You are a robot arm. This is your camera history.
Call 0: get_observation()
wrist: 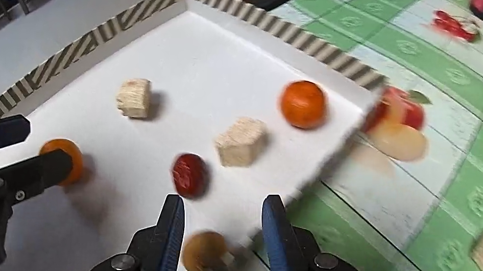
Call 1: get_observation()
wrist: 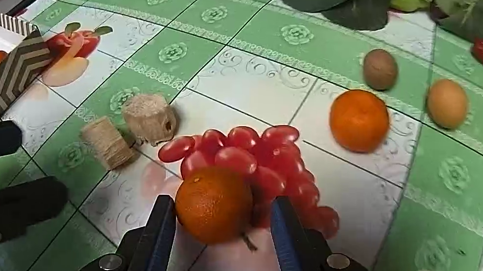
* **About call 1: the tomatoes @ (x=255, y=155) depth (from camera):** 6 in.
